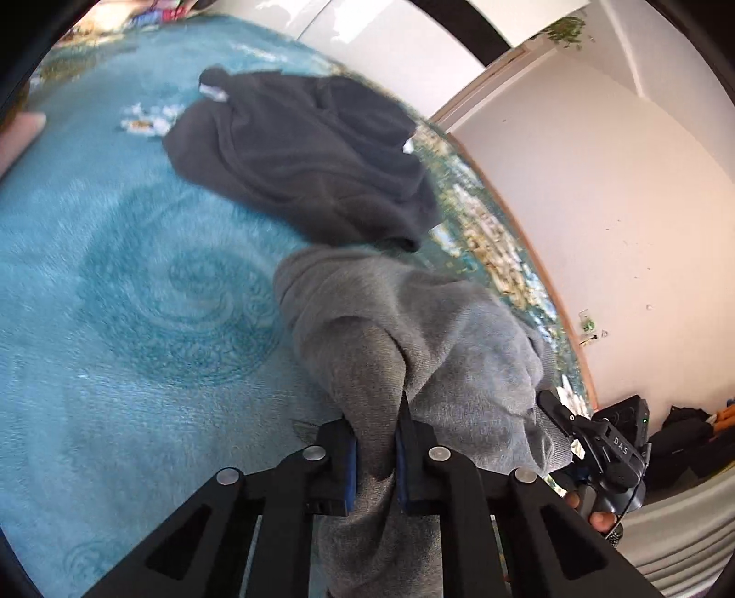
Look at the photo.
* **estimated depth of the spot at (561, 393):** 49.8 cm
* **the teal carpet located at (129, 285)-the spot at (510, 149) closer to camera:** The teal carpet located at (129, 285)
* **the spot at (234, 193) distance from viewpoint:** 20.7 cm
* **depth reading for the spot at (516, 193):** 207.0 cm
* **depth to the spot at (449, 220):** 53.0 cm
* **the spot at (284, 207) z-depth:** 22.8 cm
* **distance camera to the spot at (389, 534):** 8.5 cm
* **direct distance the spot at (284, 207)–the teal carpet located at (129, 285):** 14.9 cm
